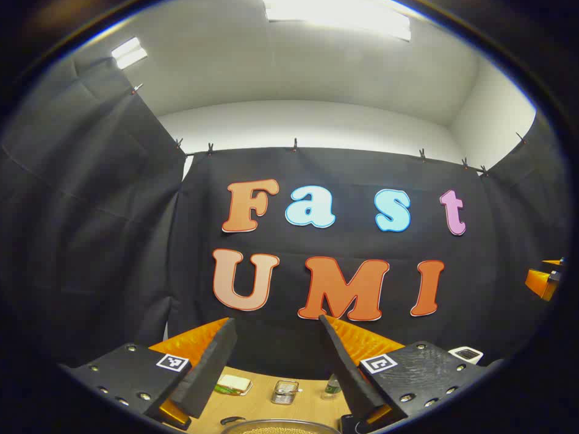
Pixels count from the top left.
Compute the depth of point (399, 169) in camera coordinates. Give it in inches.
35.2 inches, roughly.
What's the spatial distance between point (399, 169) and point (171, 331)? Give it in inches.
Roughly 57.6 inches in a straight line.
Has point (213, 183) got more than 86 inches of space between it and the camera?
No.
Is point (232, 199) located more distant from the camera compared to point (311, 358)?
Yes.
